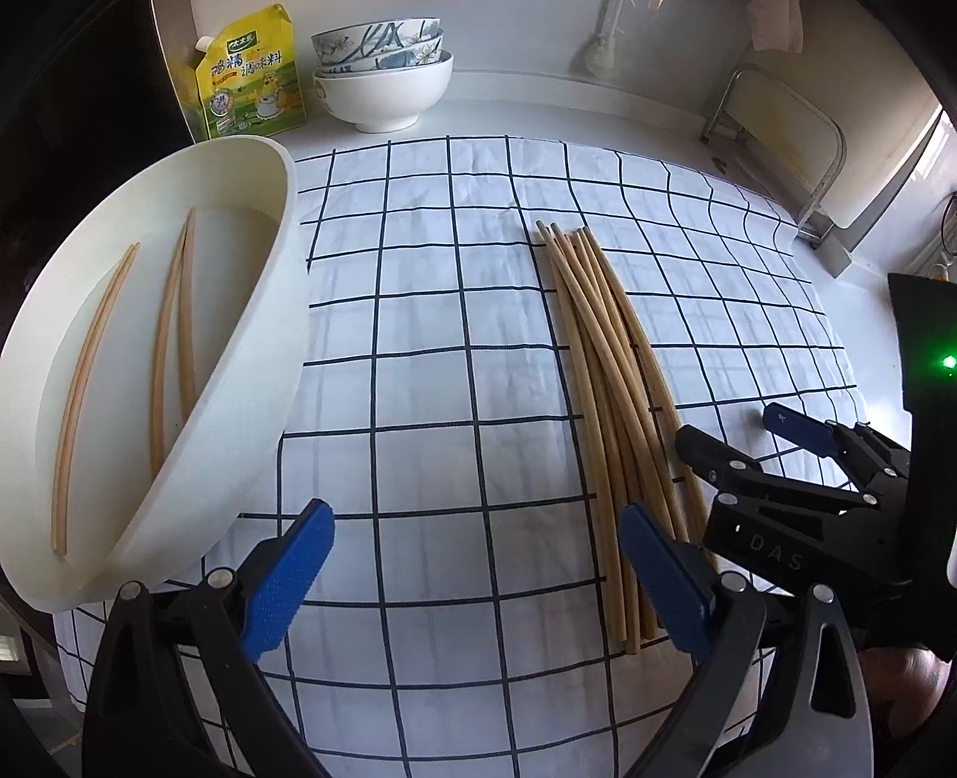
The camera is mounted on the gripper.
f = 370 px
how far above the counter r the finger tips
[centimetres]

2.2 cm

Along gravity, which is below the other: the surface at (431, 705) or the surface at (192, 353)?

the surface at (431, 705)

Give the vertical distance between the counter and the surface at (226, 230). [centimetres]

2.5 cm

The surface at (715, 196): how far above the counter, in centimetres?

2.2 cm

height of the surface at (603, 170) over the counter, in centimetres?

1.6 cm

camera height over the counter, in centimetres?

15.5 cm

